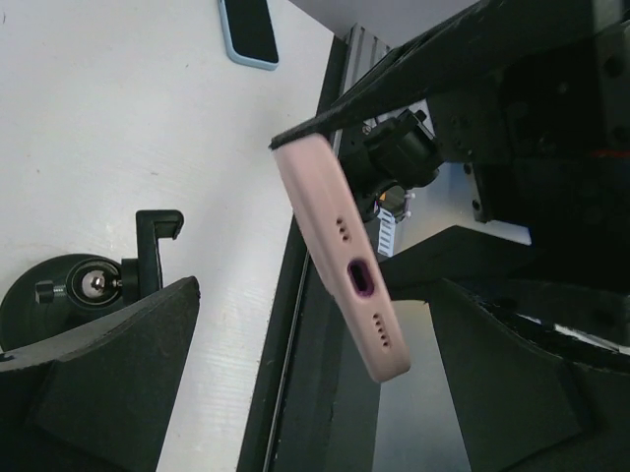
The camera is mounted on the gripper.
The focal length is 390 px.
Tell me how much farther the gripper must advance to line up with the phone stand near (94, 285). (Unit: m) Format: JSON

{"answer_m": 0.027}

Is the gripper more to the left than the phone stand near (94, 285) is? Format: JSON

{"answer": false}

